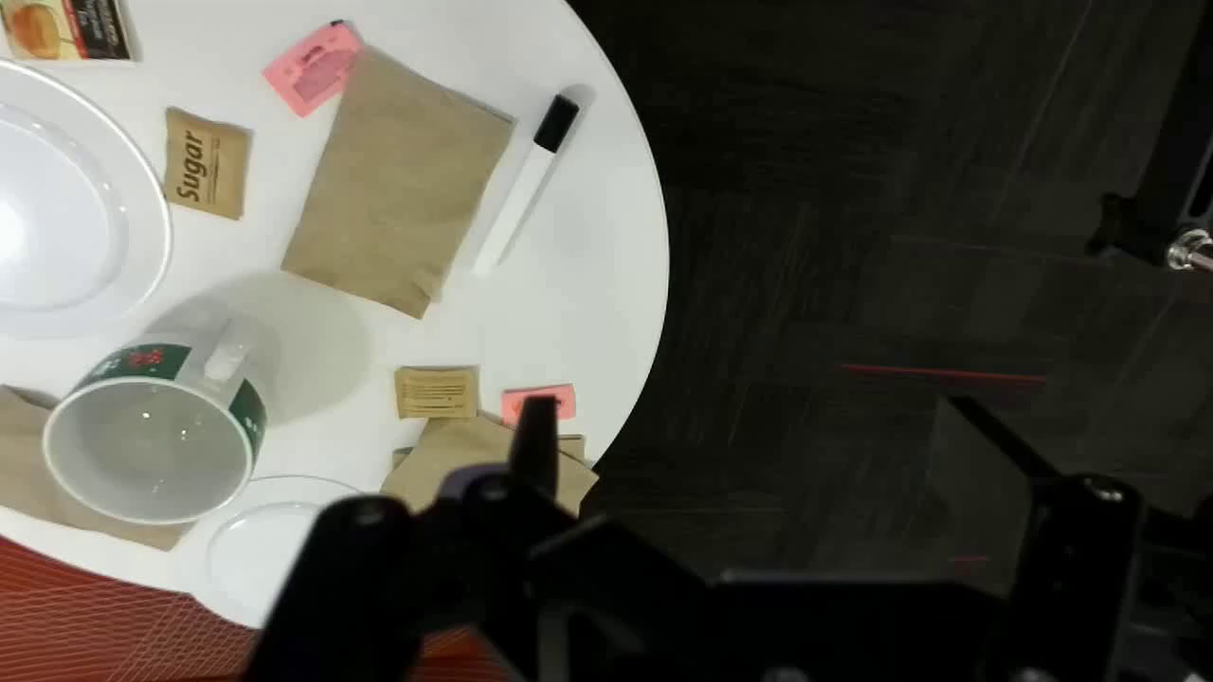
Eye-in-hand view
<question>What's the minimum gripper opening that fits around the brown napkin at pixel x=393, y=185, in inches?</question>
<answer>4.2in</answer>
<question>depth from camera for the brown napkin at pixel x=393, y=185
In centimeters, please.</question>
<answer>48.3cm</answer>
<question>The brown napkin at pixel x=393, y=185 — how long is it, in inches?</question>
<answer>6.5in</answer>
